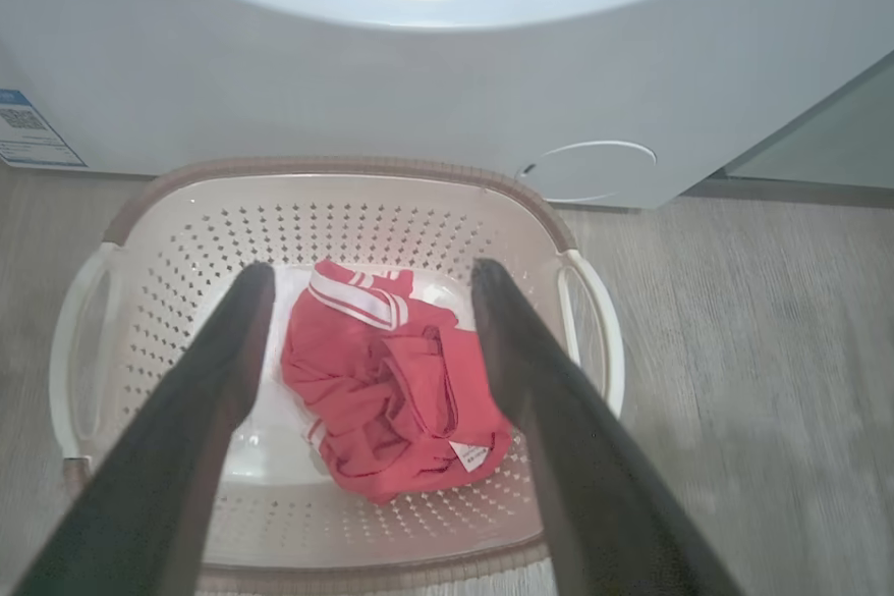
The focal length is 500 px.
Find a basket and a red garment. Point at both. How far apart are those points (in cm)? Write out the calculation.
Basket: at (198, 250), depth: about 39.2 cm
Red garment: at (391, 392), depth: about 37.6 cm
Offset in the image plane: about 18.6 cm
Depth offset = 39.2 - 37.6 = 1.6 cm
Straight-line distance = sqrt(offset in the image plane^2 + depth offset^2) = sqrt(18.6^2 + 1.6^2) = 18.7 cm
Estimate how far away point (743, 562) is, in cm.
42.9
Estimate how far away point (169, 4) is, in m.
0.27
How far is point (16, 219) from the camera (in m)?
0.46
